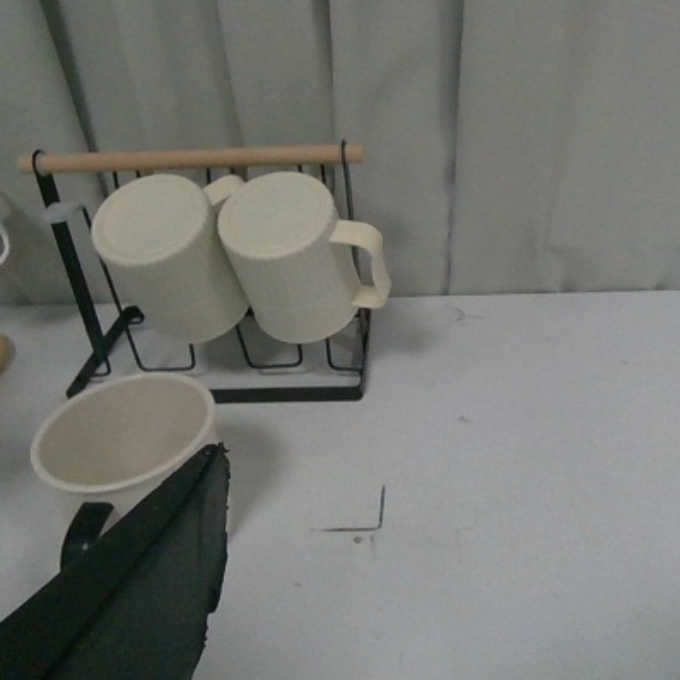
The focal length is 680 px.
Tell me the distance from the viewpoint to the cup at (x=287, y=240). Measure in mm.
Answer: 418 millimetres
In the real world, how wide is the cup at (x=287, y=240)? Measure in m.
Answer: 0.089 metres
